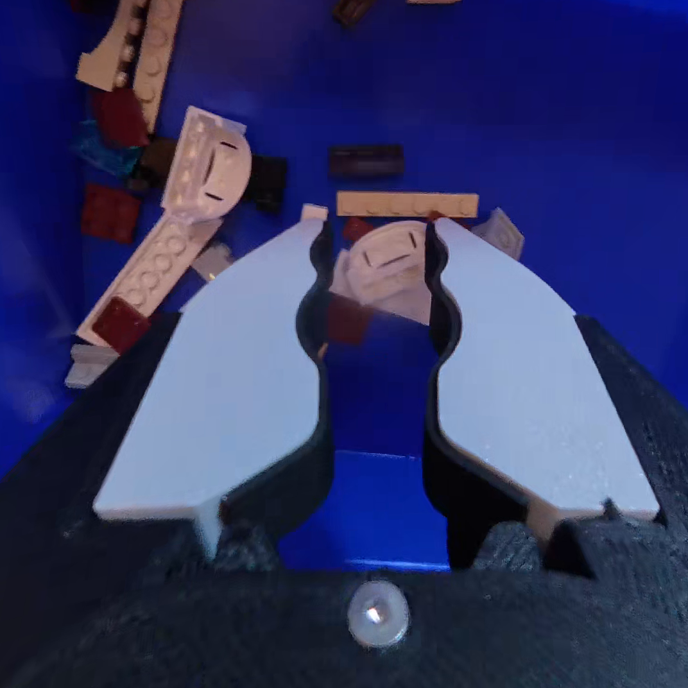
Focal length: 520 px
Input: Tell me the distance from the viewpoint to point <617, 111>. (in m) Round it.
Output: 0.16
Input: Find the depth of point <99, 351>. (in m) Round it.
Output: 0.19
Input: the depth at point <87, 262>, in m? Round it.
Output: 0.18
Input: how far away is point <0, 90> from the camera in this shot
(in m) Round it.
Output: 0.12
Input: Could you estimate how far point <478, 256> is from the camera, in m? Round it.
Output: 0.11
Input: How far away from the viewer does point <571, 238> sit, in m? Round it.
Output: 0.18
